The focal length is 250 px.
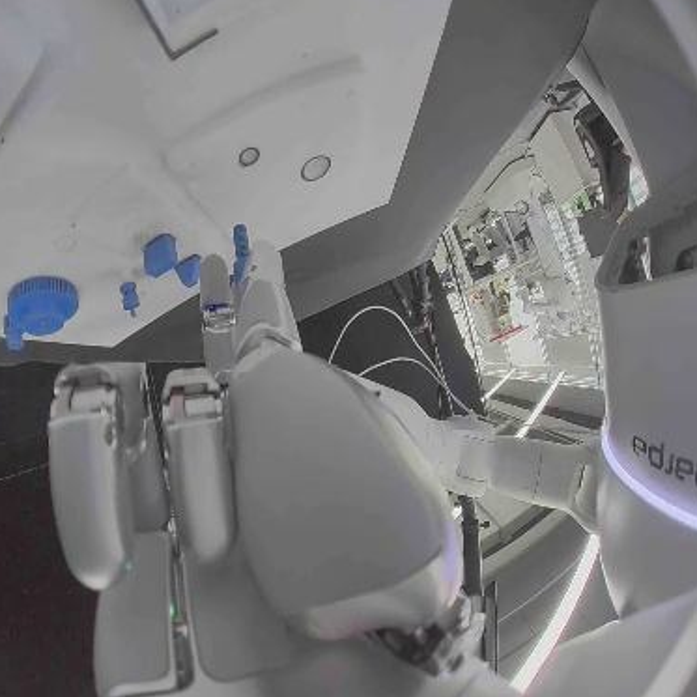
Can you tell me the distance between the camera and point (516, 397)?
13.136 ft

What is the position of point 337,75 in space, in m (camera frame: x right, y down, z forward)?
(-0.002, -0.111, 0.100)

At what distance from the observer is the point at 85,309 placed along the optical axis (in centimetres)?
15.2

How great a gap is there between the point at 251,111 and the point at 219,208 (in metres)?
0.068

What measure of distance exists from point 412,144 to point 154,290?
26.7cm

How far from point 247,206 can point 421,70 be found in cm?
14.0

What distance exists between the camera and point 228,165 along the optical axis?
0.394 feet

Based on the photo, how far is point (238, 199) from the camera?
0.491 ft

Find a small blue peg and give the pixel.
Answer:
[240,241]

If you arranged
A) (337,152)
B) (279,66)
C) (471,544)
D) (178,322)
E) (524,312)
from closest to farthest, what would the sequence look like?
(279,66)
(337,152)
(178,322)
(471,544)
(524,312)

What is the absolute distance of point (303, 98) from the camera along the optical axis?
0.341ft

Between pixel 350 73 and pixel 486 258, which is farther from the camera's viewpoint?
pixel 486 258

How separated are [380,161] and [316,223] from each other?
3.20 inches

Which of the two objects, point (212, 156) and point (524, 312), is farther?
point (524, 312)

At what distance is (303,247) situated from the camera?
28.5 cm

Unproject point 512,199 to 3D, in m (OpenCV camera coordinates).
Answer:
(1.934, -1.335, 2.409)

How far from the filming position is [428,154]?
209mm

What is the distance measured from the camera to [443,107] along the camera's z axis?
15.5 centimetres
